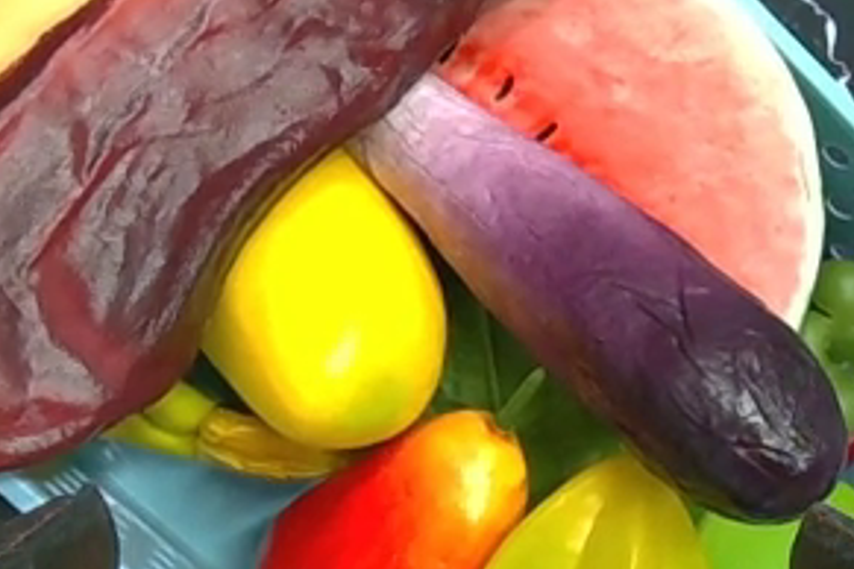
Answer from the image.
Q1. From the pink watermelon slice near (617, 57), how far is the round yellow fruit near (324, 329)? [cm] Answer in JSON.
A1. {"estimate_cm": 10.0}

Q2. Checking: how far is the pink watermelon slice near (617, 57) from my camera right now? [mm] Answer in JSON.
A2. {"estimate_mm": 279}

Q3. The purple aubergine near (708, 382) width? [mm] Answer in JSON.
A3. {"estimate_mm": 40}

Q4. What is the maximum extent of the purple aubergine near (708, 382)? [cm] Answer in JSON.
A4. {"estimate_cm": 13.0}

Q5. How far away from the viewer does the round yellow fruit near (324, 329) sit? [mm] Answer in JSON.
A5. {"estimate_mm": 252}

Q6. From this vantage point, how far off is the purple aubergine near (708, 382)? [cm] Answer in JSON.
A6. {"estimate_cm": 22.8}

